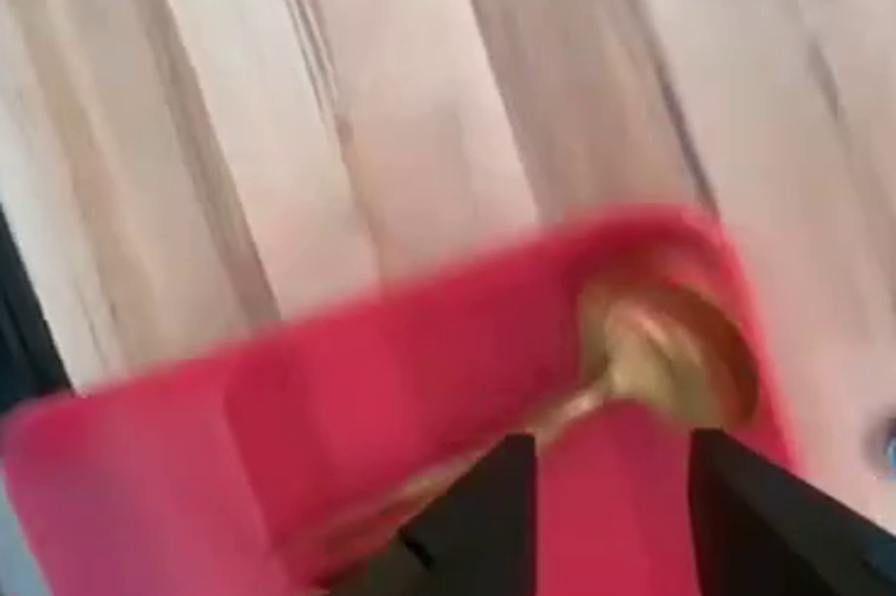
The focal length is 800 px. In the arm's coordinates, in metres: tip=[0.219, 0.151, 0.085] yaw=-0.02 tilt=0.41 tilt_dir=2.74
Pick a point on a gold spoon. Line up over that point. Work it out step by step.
Gold spoon: at (660, 360)
Where the gripper would land: (724, 336)
Gap right in the image ≈ -0.015 m
Gap up in the image ≈ -0.007 m
Image right, in the arm's axes = (cos(yaw), sin(yaw)) = (cos(-0.02), sin(-0.02)) = (1.000, -0.020)
Image up, in the arm's axes = (-sin(yaw), cos(yaw)) = (0.020, 1.000)
Move = gap right × image right + gap up × image up = -0.015 × (1.000, -0.020) + (-0.007) × (0.020, 1.000) = (-0.015, -0.007) m
New position = tip + move = (0.219, 0.151) + (-0.015, -0.007) = (0.204, 0.144) m
Distance to move = √((-0.015)² + (-0.007)²) = 0.017 m
Lined up already (within 0.02 m)? 0.017 < 0.02, so yes
